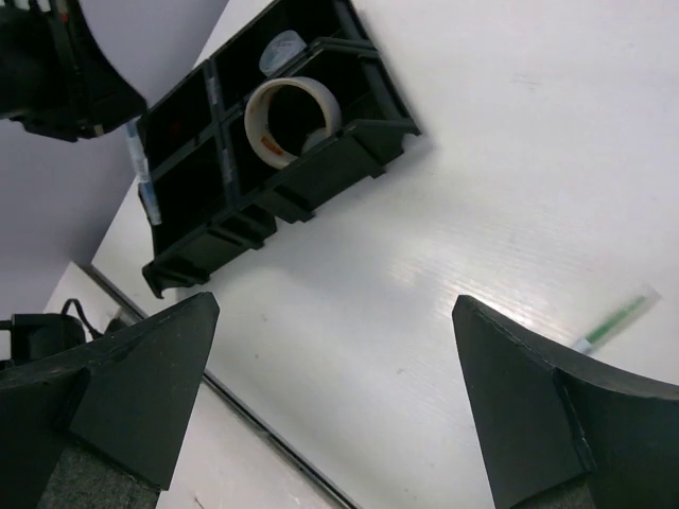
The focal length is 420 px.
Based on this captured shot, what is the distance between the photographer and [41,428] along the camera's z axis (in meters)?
0.07

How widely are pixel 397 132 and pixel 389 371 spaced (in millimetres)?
207

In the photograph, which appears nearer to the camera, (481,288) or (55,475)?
(55,475)

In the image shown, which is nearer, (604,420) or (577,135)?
(604,420)

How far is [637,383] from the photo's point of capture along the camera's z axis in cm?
7.2

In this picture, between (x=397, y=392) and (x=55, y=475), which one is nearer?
(x=55, y=475)

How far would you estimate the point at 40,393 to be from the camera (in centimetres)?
6.7

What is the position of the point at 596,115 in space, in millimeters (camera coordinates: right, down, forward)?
(195, -107, 323)

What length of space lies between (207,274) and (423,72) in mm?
331

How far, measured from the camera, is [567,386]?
72mm

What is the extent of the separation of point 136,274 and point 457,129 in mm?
474

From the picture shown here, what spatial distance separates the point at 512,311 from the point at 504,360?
22.9cm

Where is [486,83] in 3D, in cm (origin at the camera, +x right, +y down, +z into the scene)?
(12.8, -15.7, 38.5)

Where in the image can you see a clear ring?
[281,48]

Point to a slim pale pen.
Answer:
(141, 175)

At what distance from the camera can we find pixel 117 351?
0.09 m

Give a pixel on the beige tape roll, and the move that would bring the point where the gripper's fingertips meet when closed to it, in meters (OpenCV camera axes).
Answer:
[292, 120], offset (-0.057, -0.164, 0.312)

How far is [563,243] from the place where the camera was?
307mm

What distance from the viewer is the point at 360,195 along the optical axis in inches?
16.59

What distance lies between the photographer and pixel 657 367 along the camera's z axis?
0.842 feet
